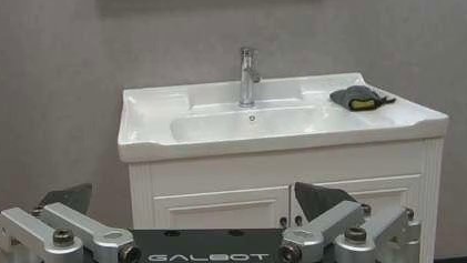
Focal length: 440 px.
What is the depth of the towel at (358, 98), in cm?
125.1
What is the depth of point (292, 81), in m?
1.455
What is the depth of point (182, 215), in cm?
104.1
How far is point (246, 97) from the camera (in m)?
1.396
